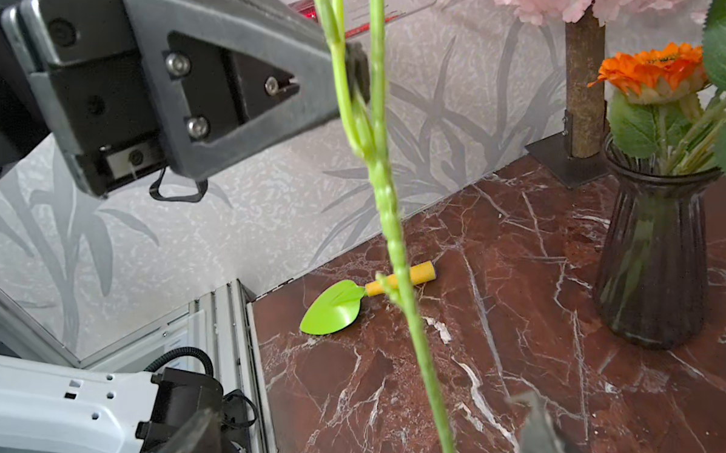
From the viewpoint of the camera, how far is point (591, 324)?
47.6cm

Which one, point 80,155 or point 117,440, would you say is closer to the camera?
point 80,155

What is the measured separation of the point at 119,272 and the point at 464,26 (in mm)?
668

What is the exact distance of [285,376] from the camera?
0.560m

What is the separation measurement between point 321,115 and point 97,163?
0.290 feet

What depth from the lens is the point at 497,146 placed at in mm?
788

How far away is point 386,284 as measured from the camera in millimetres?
585

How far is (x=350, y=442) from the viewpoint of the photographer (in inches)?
18.56

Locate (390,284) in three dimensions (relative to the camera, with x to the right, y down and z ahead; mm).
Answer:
(40, 75, 585)

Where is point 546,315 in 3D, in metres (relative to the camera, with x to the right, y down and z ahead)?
(0.221, 0.099, 0.500)

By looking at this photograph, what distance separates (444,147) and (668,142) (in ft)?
1.423

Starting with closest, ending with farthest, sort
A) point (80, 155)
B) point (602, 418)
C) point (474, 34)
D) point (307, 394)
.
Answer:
point (80, 155)
point (602, 418)
point (307, 394)
point (474, 34)

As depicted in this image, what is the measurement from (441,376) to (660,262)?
25.2 cm

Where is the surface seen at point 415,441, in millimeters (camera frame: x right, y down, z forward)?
(56, 211, 449)

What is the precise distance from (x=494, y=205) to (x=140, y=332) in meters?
0.628

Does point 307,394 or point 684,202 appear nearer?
point 684,202

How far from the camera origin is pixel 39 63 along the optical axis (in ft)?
0.419

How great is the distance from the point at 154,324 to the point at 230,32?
709mm

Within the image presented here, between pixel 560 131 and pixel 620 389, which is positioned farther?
pixel 560 131

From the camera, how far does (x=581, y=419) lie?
413 millimetres

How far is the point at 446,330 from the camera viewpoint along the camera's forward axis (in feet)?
1.746

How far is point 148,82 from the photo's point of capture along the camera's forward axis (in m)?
0.143

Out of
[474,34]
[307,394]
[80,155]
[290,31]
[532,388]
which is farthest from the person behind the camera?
[474,34]
